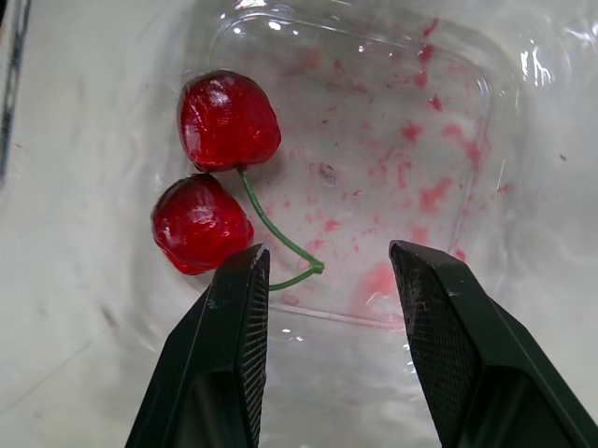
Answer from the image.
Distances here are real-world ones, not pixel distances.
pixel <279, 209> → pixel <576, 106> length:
10.4 centimetres.
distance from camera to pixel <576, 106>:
12.0 centimetres.
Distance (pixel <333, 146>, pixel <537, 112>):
7.0 centimetres.
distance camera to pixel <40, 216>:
12.1 centimetres.
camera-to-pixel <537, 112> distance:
12.2 centimetres.
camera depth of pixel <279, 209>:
12.7 centimetres.
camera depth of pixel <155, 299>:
12.5 centimetres.
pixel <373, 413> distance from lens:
13.3 centimetres.
